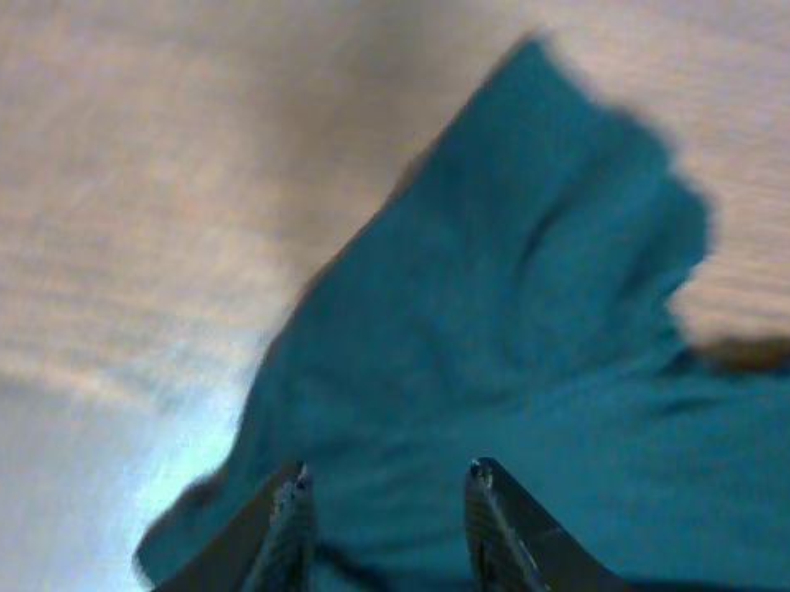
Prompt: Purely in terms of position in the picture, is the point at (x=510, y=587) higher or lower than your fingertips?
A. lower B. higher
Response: A.

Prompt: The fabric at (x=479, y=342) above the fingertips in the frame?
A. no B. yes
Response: B.

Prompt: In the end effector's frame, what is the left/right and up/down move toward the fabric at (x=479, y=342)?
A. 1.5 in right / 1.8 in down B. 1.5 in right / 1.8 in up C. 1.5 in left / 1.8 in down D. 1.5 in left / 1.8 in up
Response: A.

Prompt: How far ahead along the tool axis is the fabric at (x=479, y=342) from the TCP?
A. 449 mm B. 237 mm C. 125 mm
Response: C.

